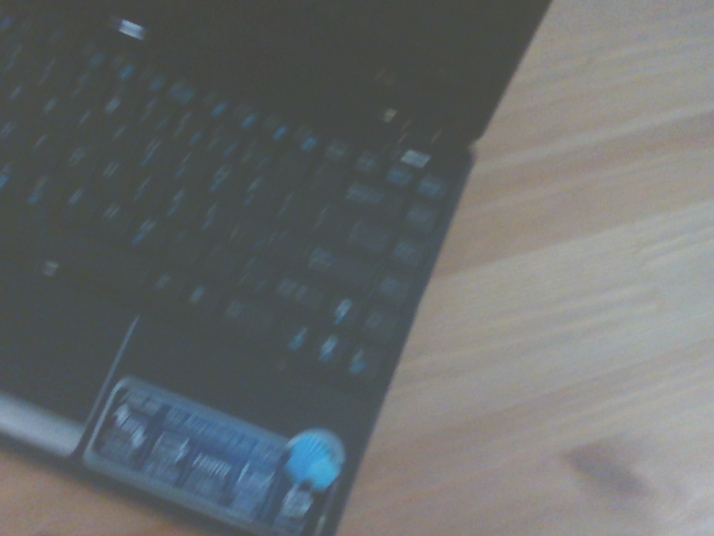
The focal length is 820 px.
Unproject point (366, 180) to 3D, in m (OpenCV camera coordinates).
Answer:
(0.005, -0.043, 0.406)

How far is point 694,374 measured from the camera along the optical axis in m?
0.403

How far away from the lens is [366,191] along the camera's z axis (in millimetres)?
404

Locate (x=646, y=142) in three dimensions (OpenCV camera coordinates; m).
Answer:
(0.152, -0.066, 0.437)

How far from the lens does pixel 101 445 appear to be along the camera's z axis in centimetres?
36.3

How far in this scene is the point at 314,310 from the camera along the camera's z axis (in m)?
0.384

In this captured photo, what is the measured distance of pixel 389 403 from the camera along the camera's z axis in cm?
38.8

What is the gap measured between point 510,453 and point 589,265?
0.103 meters

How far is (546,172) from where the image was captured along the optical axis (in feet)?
1.406

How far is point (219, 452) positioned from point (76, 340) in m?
0.083

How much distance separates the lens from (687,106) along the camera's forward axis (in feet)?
1.457

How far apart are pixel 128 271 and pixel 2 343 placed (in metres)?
0.064

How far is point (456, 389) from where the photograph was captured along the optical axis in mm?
392

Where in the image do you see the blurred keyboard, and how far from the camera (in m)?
(181,196), 0.396 m

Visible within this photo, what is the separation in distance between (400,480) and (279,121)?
18.4 centimetres

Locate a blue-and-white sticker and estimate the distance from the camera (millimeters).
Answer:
(310, 461), 366 millimeters
